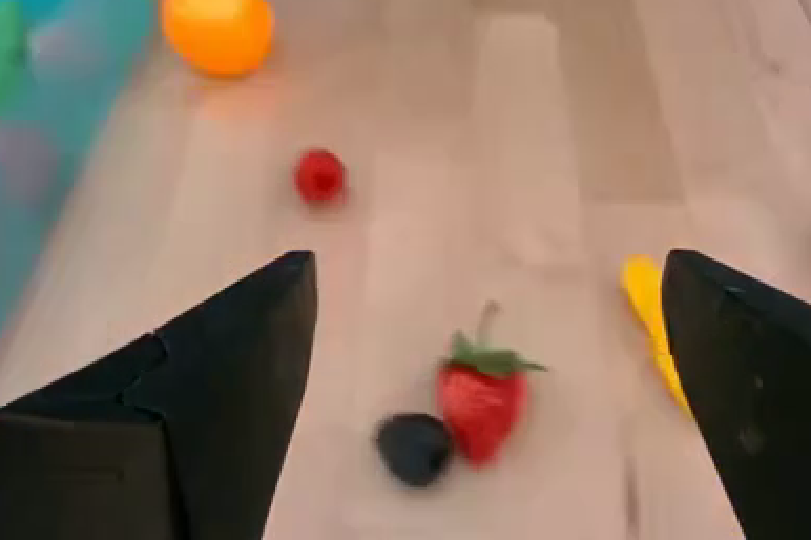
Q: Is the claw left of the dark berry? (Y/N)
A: N
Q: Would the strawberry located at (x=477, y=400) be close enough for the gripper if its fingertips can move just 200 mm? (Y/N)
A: Y
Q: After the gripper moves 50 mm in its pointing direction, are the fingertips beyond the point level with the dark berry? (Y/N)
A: N
